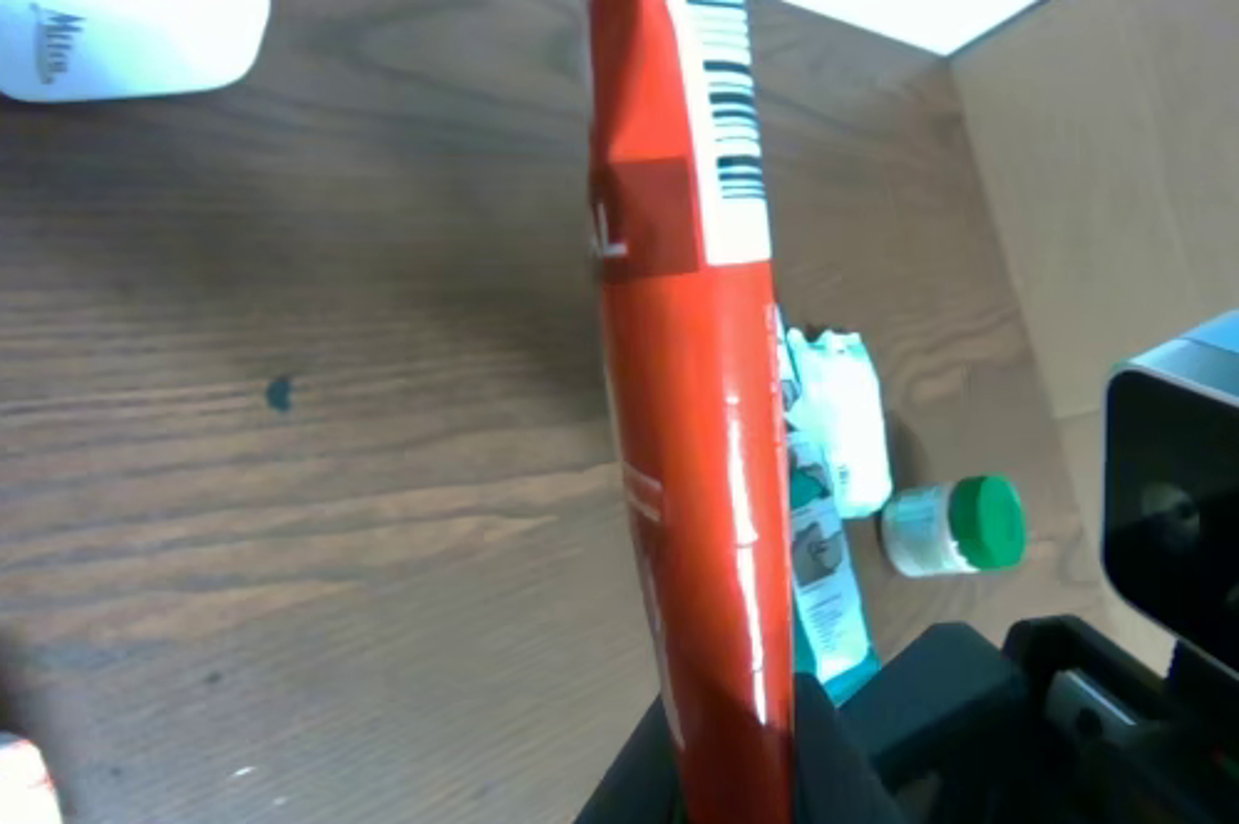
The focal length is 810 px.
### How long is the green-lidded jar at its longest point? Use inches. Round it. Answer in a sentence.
Measured end to end, the green-lidded jar is approximately 4 in.

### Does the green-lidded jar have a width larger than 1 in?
yes

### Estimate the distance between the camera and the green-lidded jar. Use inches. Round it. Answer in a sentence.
The range from the camera to the green-lidded jar is 22 in.

